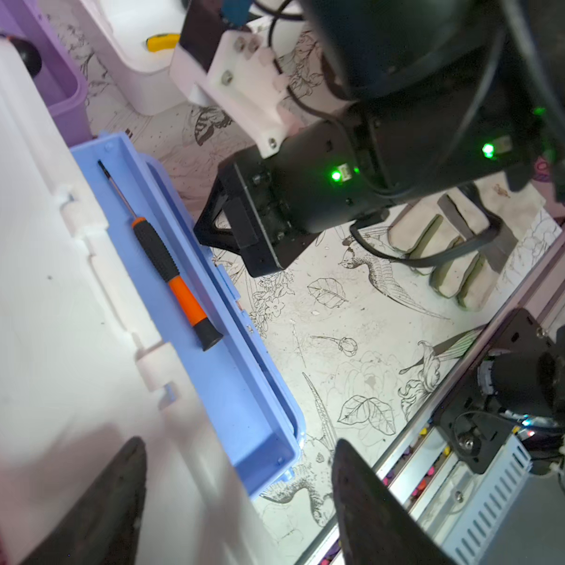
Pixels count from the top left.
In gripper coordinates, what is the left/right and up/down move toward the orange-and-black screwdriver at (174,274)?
You'd move 5.2 cm to the left and 2.3 cm down.

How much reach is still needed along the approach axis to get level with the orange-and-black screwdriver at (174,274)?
Approx. 16.1 cm.

